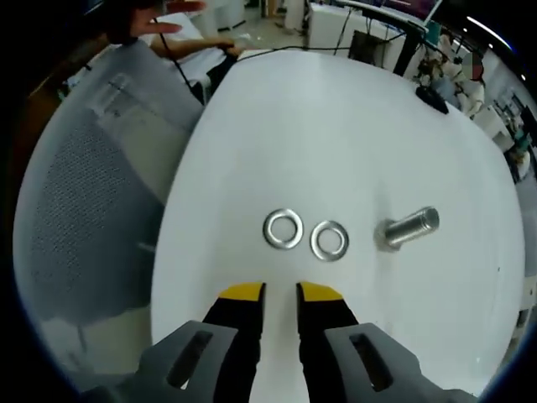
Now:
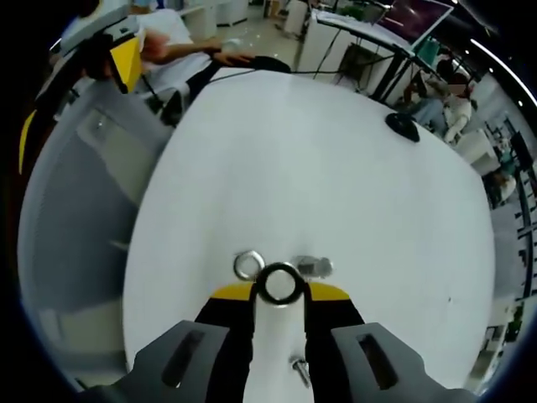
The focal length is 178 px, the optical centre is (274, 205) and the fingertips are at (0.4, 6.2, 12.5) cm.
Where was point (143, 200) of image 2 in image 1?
[171, 188]
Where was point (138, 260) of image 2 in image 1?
[165, 261]
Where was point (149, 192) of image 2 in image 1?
[179, 176]
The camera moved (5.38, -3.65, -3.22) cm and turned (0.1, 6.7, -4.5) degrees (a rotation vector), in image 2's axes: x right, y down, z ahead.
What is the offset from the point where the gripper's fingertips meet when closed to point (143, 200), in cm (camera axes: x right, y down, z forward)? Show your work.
Match in image 1: (171, 188)
Lens distortion: too large to triangulate
Estimated depth ~ 19.9 cm
Right of the camera ~ -18.4 cm
Down from the camera ~ -0.7 cm
Offset = (right, down, depth) - fingertips = (-18.4, -0.7, 19.9) - (0.4, 6.2, 12.5) = (-18.8, -6.9, 7.4) cm
Between the fingers? no
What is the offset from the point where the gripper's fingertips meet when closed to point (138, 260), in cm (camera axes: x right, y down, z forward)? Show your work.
Match in image 1: (165, 261)
Lens distortion: too large to triangulate
Estimated depth ~ 17.1 cm
Right of the camera ~ -17.6 cm
Down from the camera ~ 7.2 cm
Offset = (right, down, depth) - fingertips = (-17.6, 7.2, 17.1) - (0.4, 6.2, 12.5) = (-18.0, 1.0, 4.6) cm
Between the fingers? no
